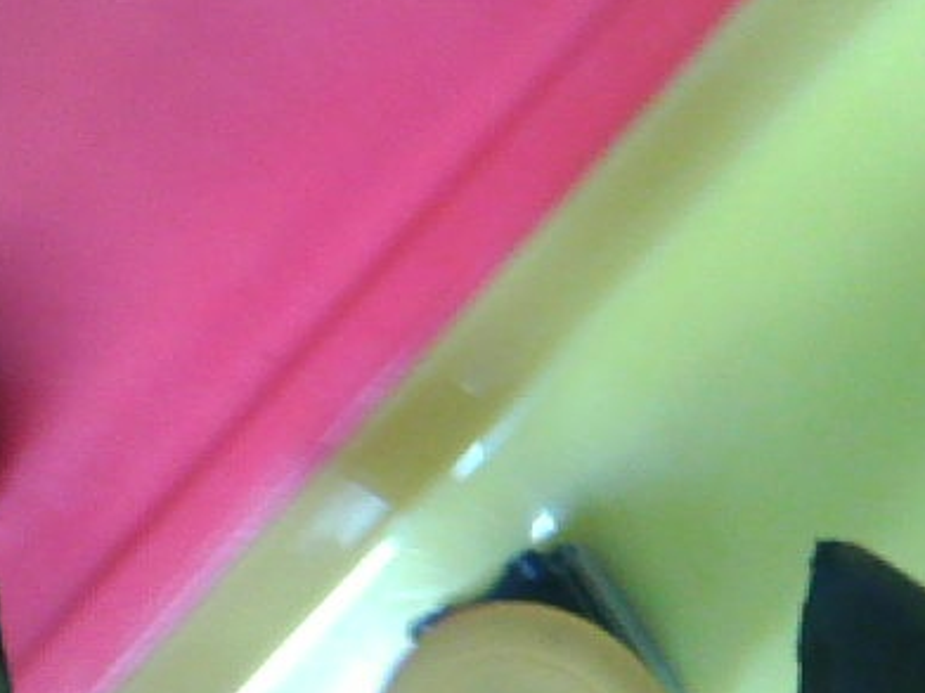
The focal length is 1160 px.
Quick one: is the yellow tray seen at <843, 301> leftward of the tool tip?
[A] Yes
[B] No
[B]
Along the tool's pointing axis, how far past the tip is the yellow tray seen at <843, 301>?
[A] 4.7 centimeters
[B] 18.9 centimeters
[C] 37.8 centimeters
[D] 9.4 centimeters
[D]
